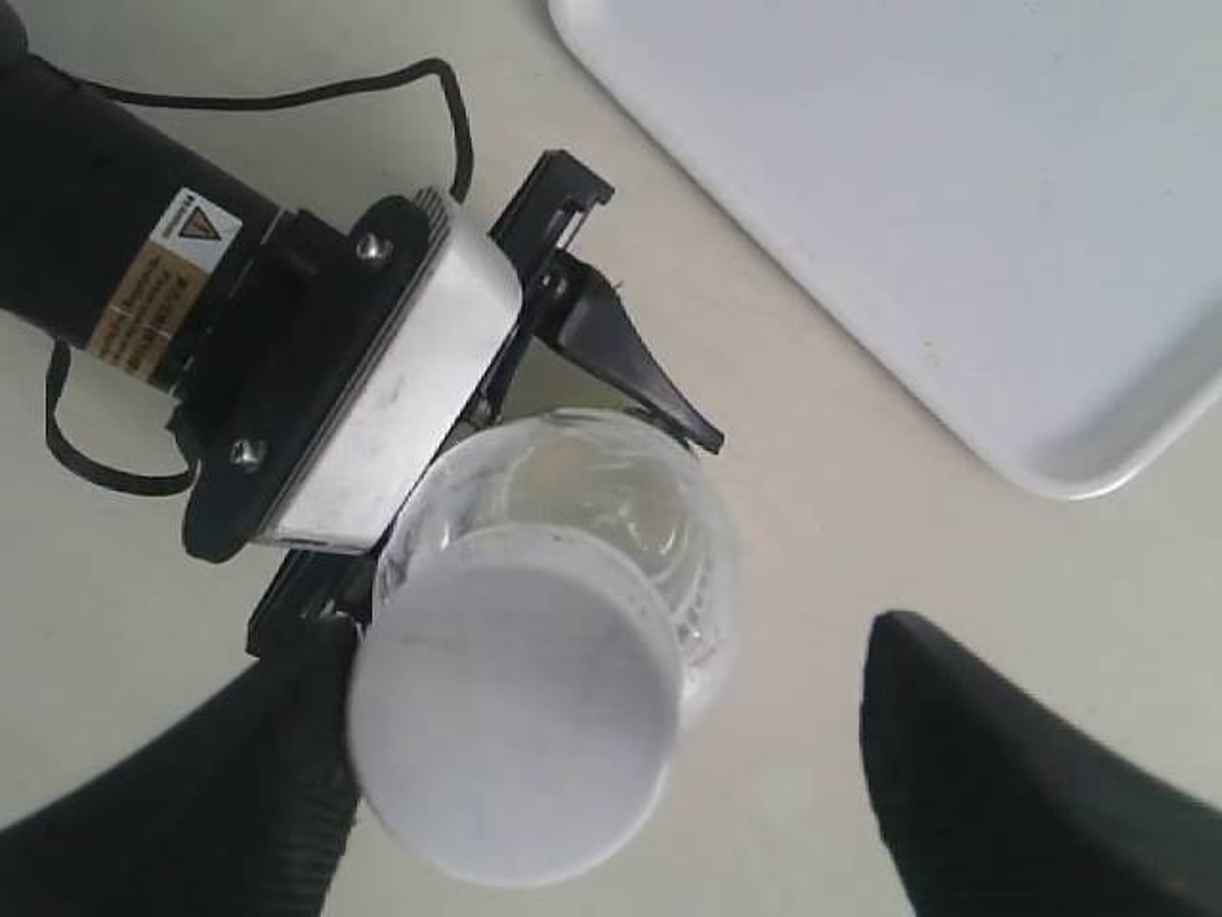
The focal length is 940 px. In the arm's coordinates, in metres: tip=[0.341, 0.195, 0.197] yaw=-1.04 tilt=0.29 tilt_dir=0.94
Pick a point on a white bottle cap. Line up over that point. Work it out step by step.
White bottle cap: at (520, 673)
Going straight down, the gripper lands at: (621, 687)
Gap right in the image ≈ -0.010 m
Gap up in the image ≈ 0.006 m
Image right, in the arm's axes = (cos(yaw), sin(yaw)) = (cos(-1.04), sin(-1.04)) = (0.506, -0.862)
Image up, in the arm's axes = (-sin(yaw), cos(yaw)) = (0.862, 0.506)
Move = gap right * image right + gap up * image up = -0.010 * (0.506, -0.862) + 0.006 * (0.862, 0.506) = (0.000, 0.012) m
Goal = tip + move = (0.341, 0.195) + (0.000, 0.012) = (0.341, 0.207) m
Distance to move = sqrt(0.000^2 + 0.012^2) = 0.012 m
Lined up already (within 0.02 m)? 0.012 < 0.02, so yes
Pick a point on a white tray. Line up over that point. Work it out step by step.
White tray: at (986, 180)
Going straight down, the gripper lands at: (621, 687)
Gap right in the image ≈ 0.103 m
Gap up in the image ≈ 0.100 m
Image right, in the arm's axes = (cos(yaw), sin(yaw)) = (cos(-1.04), sin(-1.04)) = (0.506, -0.862)
Image up, in the arm's axes = (-sin(yaw), cos(yaw)) = (0.862, 0.506)
Move = gap right * image right + gap up * image up = 0.103 * (0.506, -0.862) + 0.100 * (0.862, 0.506) = (0.138, -0.038) m
Goal = tip + move = (0.341, 0.195) + (0.138, -0.038) = (0.479, 0.157) m
Distance to move = sqrt(0.138^2 + (-0.038)^2) = 0.143 m
Lined up already (within 0.02 m)? 0.143 >= 0.02, so no
